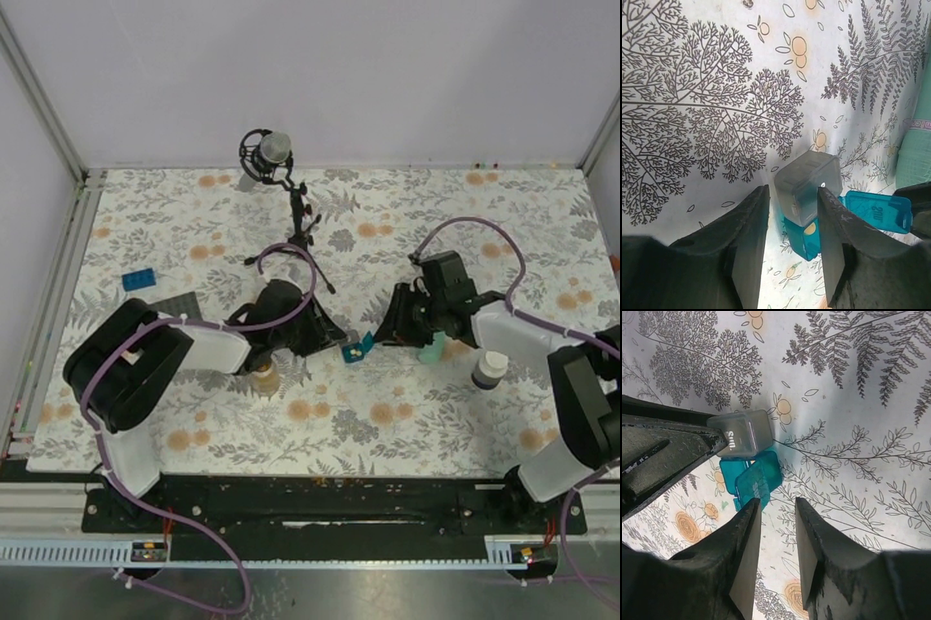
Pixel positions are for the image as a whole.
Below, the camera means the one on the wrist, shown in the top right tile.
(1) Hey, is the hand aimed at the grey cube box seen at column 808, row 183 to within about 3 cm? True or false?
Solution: true
